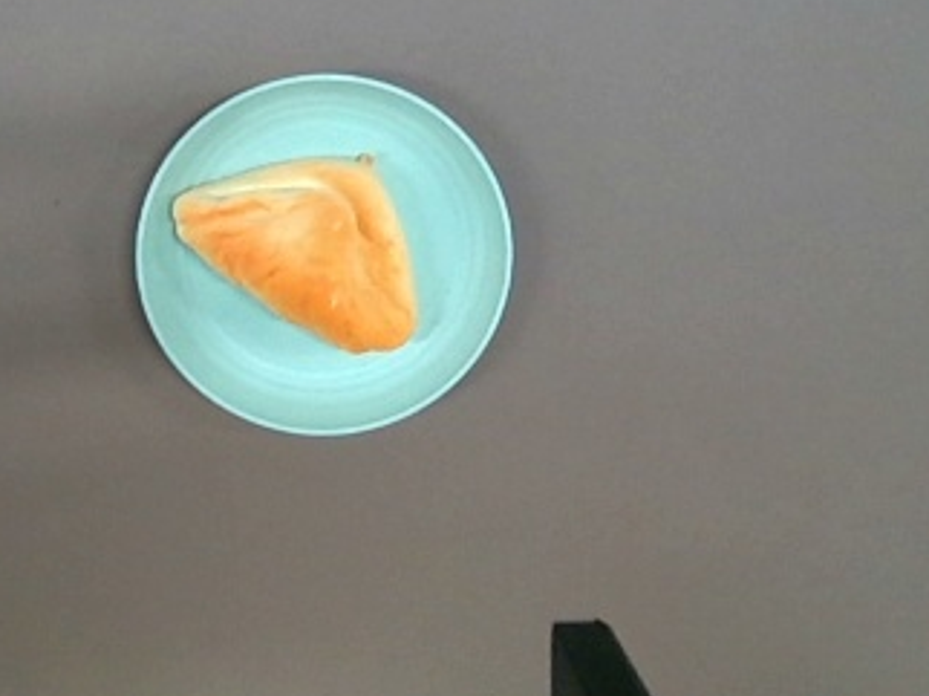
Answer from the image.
Can you confirm the jaws are lined up with the triangular golden pastry at pixel [298, 252] to within 0.023 metres? -> yes
gripper pushed 0.6 metres where it points... still short of the triangular golden pastry at pixel [298, 252]? -> no
